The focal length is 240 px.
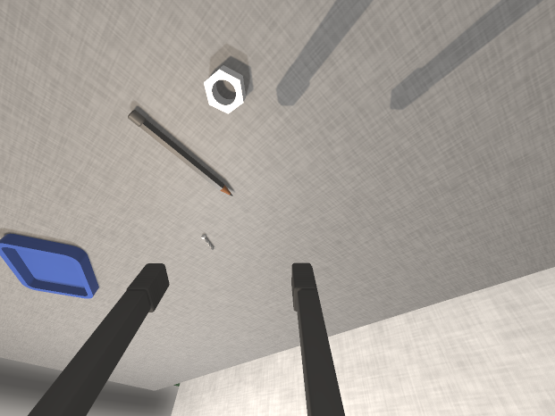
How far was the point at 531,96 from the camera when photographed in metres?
0.177

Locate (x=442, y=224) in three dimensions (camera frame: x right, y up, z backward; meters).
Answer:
(0.185, -0.019, -0.266)

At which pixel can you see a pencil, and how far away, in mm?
(176, 150), 209 mm

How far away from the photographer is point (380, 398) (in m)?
0.440

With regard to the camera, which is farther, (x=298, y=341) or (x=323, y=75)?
(x=298, y=341)

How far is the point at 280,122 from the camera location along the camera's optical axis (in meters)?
0.198

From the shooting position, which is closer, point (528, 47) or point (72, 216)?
point (528, 47)

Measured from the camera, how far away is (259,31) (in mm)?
158

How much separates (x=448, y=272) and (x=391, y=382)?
266mm

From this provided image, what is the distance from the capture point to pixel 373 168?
8.75 inches

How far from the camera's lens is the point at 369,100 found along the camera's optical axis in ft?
0.602

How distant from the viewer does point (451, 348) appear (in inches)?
16.05

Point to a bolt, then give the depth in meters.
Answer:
(207, 241), 0.295 meters

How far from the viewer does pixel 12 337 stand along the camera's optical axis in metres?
0.551

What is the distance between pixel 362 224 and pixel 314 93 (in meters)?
0.154

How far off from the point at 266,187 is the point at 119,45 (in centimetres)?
15.3

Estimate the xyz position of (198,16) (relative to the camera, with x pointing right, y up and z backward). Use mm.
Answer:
(-50, 122, -155)

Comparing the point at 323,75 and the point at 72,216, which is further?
the point at 72,216

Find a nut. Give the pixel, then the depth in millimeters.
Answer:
[216, 96], 179 millimeters

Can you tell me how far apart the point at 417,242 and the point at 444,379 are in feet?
0.937

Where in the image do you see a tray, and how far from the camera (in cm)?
(48, 267), 34.7 cm
